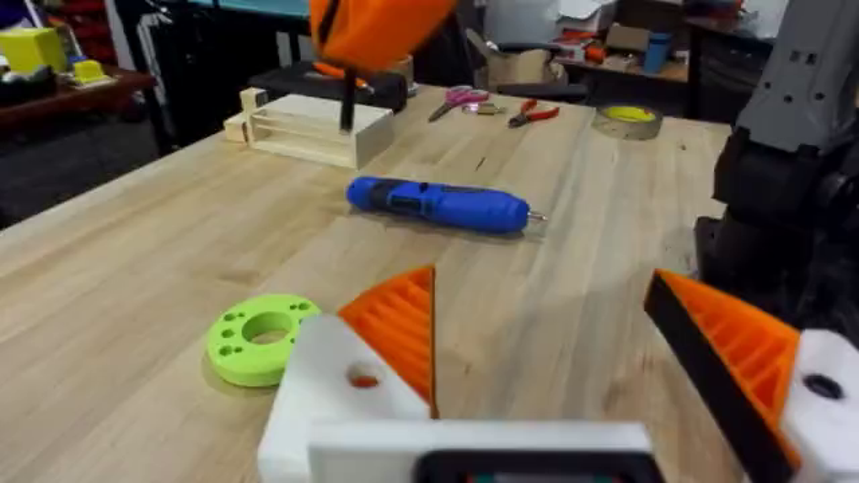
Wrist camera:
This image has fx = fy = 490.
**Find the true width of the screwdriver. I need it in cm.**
~4.1 cm

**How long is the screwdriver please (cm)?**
~23.0 cm

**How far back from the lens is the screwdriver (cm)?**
~51.5 cm

